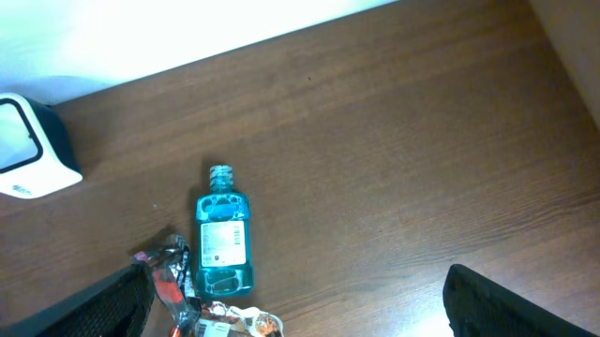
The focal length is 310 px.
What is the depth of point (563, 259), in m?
0.439
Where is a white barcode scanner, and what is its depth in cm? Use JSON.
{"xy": [38, 164], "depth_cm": 39.2}
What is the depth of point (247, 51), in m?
0.499
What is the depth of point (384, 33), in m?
0.509
